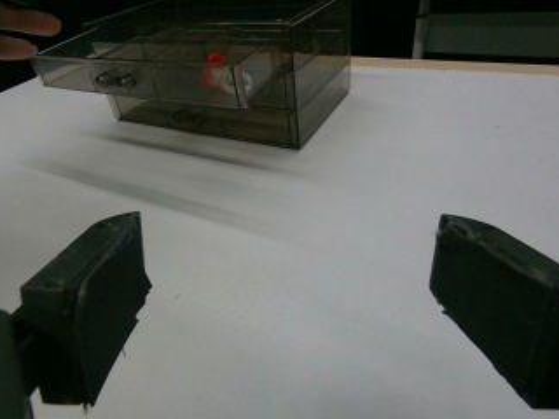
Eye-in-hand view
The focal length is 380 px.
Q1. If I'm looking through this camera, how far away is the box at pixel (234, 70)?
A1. The box at pixel (234, 70) sits 9.5 inches from the camera.

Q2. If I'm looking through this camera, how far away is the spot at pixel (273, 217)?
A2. The spot at pixel (273, 217) sits 10.6 inches from the camera.

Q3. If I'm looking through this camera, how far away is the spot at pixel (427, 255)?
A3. The spot at pixel (427, 255) sits 9.1 inches from the camera.

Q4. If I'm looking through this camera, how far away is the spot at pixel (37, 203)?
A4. The spot at pixel (37, 203) sits 12.3 inches from the camera.

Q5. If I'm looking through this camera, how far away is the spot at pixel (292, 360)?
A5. The spot at pixel (292, 360) sits 7.3 inches from the camera.

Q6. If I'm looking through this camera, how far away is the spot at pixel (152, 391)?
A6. The spot at pixel (152, 391) sits 7.0 inches from the camera.

